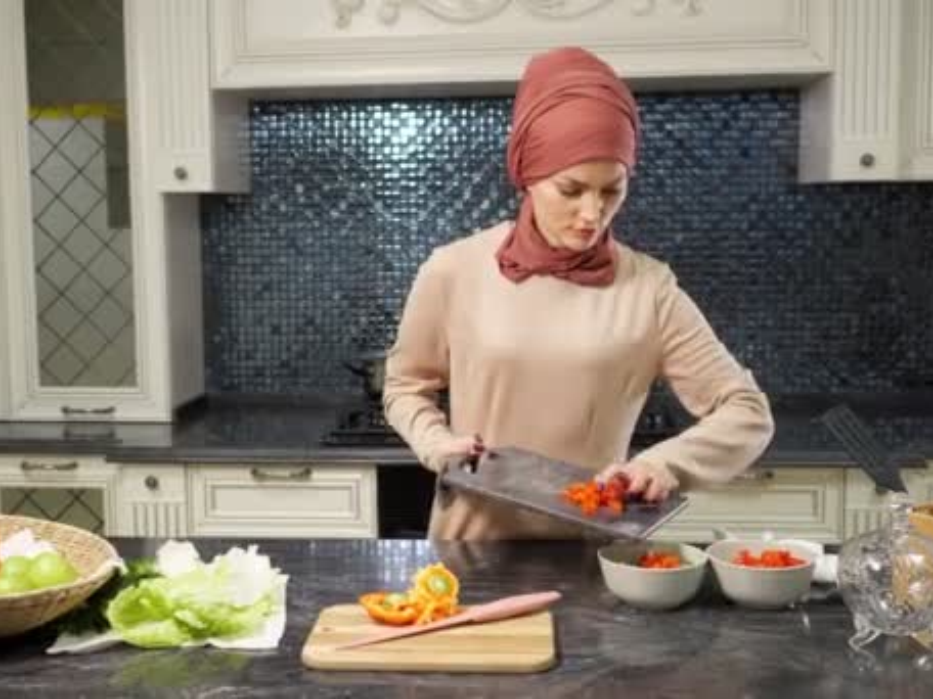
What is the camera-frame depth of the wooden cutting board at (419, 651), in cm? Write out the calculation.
Edges: (306, 637), (556, 640)
Physical size across the line of sight ≈ 28.6 cm
Size in pixels = √((556 - 306)² + (640 - 637)²) = 250 px
Focal length ≈ 1160 px
Distance from the camera = focal length × physical size / size in pixels = 1160 × 28.6 / 250 = 132.7 cm
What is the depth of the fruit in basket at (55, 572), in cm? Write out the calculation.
Edges: (27, 574), (77, 574)
Physical size across the line of sight ≈ 6.1 cm
Size in pixels = 77 - 27 = 50 px
Distance from the camera = focal length × physical size / size in pixels = 1160 × 6.1 / 50 = 141.5 cm
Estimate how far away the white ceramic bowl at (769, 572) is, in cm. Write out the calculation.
Edges: (706, 551), (816, 556)
Physical size across the line of sight ≈ 14.0 cm
Size in pixels = √((816 - 706)² + (556 - 551)²) = 110 px
Distance from the camera = focal length × physical size / size in pixels = 1160 × 14.0 / 110 = 147.6 cm
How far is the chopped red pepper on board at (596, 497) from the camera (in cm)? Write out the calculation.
Edges: (564, 497), (628, 492)
Physical size across the line of sight ≈ 8.8 cm
Size in pixels = √((628 - 564)² + (497 - 492)²) = 64 px
Distance from the camera = focal length × physical size / size in pixels = 1160 × 8.8 / 64 = 159.5 cm
